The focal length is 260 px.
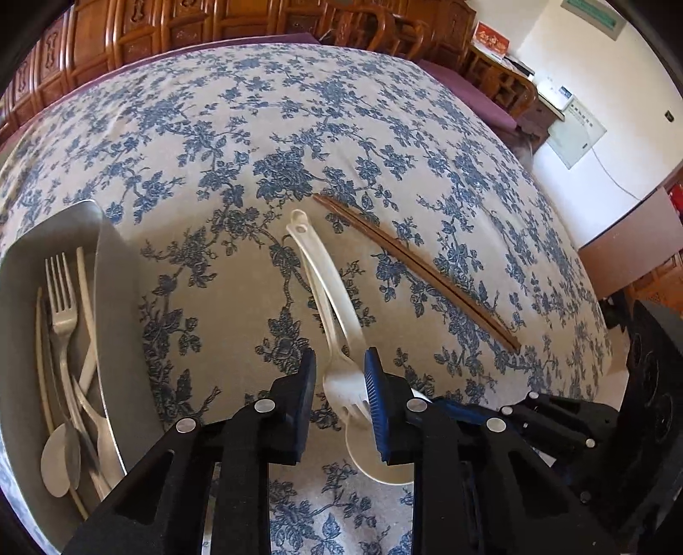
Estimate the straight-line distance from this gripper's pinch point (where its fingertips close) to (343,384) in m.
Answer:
0.023

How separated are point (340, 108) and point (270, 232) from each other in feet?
0.666

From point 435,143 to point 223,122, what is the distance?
0.251 meters

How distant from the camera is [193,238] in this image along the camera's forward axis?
0.158 meters

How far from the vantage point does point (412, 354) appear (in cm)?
16.4

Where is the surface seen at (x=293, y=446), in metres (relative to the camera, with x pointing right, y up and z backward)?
(-0.014, -0.047, -0.068)

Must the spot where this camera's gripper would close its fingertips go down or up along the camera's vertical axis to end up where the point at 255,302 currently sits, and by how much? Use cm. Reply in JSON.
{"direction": "up", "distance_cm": 2.7}

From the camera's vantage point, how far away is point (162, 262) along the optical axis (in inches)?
5.75

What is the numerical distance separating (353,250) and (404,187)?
9.5 cm

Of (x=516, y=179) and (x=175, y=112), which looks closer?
(x=175, y=112)

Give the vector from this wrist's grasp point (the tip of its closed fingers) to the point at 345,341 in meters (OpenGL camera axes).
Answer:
(0.003, 0.003, -0.028)

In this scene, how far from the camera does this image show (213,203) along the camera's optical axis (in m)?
0.172

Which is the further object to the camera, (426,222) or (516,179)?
(516,179)

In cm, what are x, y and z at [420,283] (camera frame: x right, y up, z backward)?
(5.8, 0.5, -18.8)

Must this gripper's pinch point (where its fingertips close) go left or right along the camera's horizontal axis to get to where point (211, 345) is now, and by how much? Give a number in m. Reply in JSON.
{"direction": "left", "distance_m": 0.075}

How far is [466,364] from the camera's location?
0.562 ft

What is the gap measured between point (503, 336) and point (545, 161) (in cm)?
178.5

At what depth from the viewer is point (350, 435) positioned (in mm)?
133

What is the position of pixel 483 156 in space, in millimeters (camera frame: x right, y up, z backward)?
(211, 200, -311)

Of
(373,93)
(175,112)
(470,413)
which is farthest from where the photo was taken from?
(373,93)

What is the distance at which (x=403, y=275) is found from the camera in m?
0.187

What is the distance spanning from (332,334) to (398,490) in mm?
110

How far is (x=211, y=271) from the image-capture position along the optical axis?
153 mm

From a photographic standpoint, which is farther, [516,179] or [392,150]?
[516,179]

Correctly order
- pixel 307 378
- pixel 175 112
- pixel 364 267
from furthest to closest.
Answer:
1. pixel 175 112
2. pixel 364 267
3. pixel 307 378

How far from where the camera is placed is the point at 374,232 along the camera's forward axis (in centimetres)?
19.1

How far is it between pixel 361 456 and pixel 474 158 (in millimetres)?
367
